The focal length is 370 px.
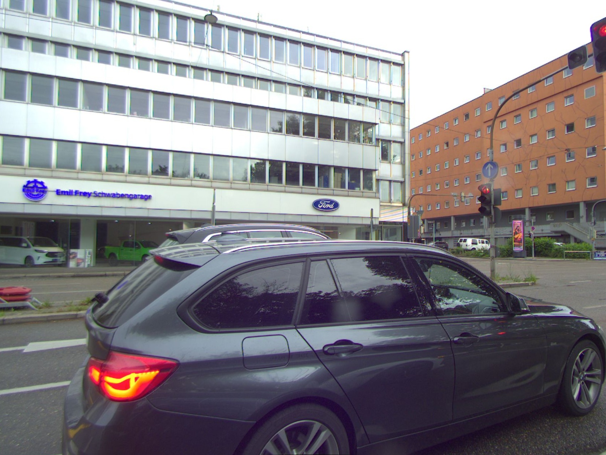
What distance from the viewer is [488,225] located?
64690mm

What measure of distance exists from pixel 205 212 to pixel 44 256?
10.1m

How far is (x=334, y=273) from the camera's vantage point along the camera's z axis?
3.22 metres

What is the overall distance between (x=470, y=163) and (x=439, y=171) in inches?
343

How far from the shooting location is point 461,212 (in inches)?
2963

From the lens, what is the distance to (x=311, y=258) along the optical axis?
222cm

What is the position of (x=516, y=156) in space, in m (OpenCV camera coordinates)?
(34.93, -11.23, 59.95)

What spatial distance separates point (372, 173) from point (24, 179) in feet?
73.0

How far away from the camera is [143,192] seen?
2311 centimetres

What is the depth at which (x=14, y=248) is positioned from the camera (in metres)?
23.9

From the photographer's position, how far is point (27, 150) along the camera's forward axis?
87.0 ft

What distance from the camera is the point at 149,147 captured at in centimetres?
2365

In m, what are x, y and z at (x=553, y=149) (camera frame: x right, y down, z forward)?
(37.08, -11.05, 54.03)

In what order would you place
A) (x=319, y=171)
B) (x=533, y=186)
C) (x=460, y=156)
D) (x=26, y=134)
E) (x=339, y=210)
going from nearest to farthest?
1. (x=26, y=134)
2. (x=339, y=210)
3. (x=319, y=171)
4. (x=533, y=186)
5. (x=460, y=156)

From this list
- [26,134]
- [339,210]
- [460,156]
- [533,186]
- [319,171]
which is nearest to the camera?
[26,134]

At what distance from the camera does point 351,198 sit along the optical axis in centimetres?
2798

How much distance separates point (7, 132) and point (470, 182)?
222ft

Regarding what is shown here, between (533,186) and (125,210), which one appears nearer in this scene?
(125,210)

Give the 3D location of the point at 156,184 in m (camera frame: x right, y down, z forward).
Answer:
(-8.98, -2.54, 23.40)

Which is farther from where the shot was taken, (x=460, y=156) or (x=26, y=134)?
(x=460, y=156)

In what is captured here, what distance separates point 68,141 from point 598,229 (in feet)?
194

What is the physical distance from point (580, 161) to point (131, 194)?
56323 millimetres

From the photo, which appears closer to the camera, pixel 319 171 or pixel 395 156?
pixel 319 171
